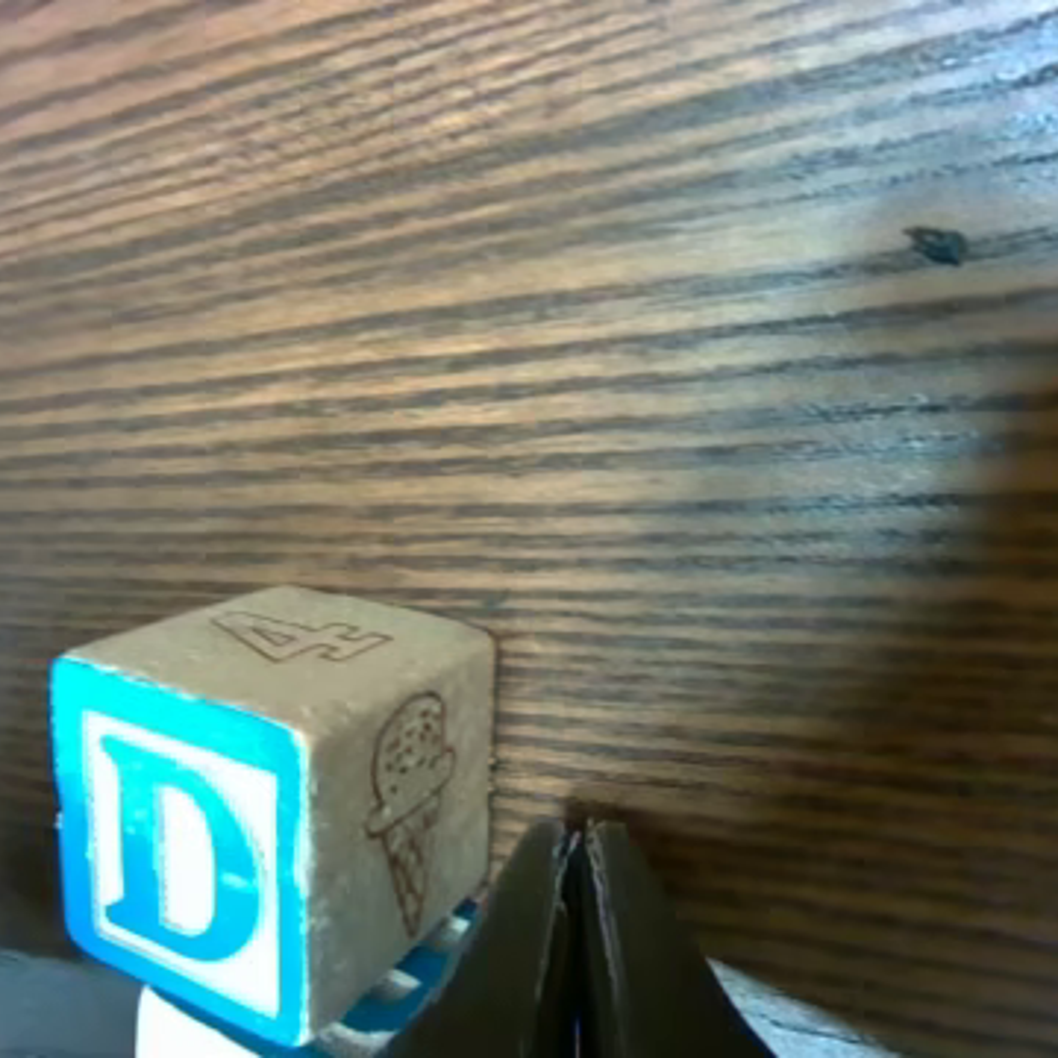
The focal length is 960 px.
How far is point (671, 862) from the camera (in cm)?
9.6
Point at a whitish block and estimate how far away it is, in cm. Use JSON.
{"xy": [271, 724], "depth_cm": 7.6}
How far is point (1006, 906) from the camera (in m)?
0.08
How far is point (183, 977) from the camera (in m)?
0.08
